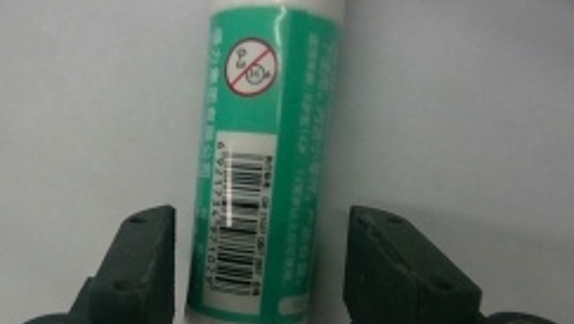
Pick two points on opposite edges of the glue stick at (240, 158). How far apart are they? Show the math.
Actual size ≈ 2.1 cm
Edges: (198, 154), (320, 167)
Size in pixels = sqrt((320 - 198)^2 + (167 - 154)^2) = 123 px
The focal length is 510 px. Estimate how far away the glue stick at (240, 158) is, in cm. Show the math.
Depth = focal length * actual size / size in pixels = 510 * 2.1 / 123 = 8.7 cm
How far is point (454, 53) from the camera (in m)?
0.10
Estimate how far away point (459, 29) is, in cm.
9.9
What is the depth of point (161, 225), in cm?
8.8
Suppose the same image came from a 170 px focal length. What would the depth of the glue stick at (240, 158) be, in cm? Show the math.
Depth = focal length * actual size / size in pixels = 170 * 2.1 / 123 = 2.9 cm
